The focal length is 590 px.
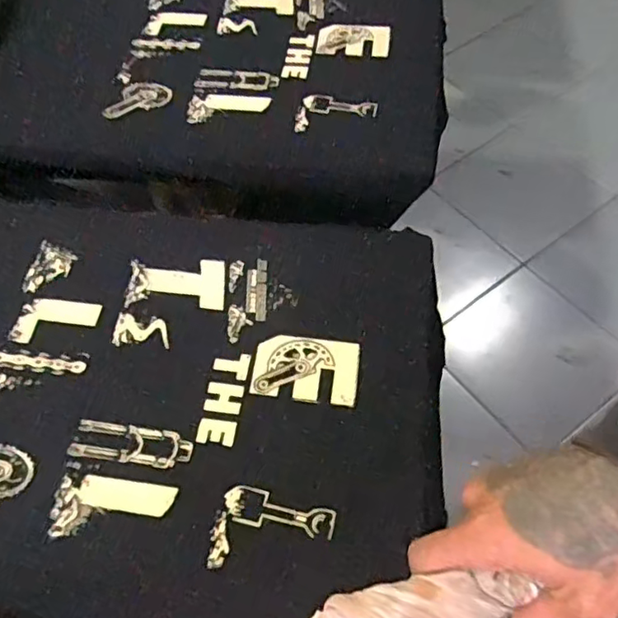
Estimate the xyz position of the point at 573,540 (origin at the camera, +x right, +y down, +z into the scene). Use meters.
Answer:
(0.120, 0.106, 0.279)

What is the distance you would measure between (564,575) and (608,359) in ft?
4.73

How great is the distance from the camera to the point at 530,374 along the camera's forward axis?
159.6 cm

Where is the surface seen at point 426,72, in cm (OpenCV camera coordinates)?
(15.3, -31.1, 78.6)

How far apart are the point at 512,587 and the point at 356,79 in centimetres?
62.6

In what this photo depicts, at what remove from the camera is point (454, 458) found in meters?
1.41

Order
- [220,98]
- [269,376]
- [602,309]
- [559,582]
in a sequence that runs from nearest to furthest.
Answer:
[559,582], [269,376], [220,98], [602,309]

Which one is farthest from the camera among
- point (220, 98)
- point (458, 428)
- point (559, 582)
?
point (458, 428)

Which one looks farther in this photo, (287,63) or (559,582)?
(287,63)

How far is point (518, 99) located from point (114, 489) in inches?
67.94

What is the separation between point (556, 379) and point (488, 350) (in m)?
0.19

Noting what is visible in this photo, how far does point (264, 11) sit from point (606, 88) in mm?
1385

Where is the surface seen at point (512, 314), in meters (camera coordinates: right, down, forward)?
(0.542, 0.014, 1.620)

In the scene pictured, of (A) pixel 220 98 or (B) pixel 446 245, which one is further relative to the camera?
(B) pixel 446 245

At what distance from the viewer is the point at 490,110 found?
1826 mm

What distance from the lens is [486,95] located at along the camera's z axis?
1788mm

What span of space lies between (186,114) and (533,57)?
1.34 meters

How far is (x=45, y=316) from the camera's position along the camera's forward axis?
570mm

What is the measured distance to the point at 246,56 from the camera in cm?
76.3

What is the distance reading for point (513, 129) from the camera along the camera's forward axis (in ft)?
6.13

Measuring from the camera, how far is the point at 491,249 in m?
1.71

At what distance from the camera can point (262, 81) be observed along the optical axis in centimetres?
74.6

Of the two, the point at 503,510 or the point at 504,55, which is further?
the point at 504,55
